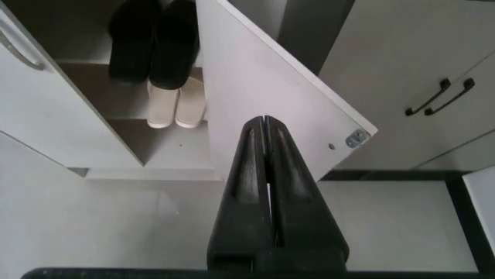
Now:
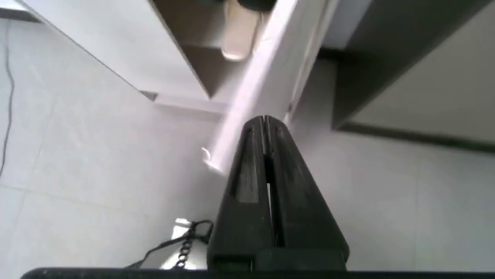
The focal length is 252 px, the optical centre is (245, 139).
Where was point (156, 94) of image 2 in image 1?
[87, 169]
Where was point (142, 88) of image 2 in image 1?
[71, 165]
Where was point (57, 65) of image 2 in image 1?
out of view
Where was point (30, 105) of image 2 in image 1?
out of view
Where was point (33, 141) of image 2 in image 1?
out of view
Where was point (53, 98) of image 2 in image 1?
out of view
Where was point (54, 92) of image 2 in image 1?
out of view
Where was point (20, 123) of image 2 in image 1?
out of view
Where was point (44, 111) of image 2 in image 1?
out of view
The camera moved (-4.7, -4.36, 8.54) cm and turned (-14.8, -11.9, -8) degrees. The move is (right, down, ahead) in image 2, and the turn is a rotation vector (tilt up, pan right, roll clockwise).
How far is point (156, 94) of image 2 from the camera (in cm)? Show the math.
Same point in image 1: (87, 169)
Lens distortion: small
With the camera's turn undone = (87, 169) rotated by (14.8, 11.9, 8) degrees = (153, 87)
Disparity in y = 87 - 94 = -7 px, too small to triangulate
Depth ≈ 99.8 cm
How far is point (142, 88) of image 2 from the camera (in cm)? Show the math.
Same point in image 1: (71, 165)
Lens distortion: small
With the camera's turn undone = (71, 165) rotated by (14.8, 11.9, 8) degrees = (140, 81)
Disparity in y = 81 - 88 = -7 px, too small to triangulate
Depth ≈ 90.0 cm
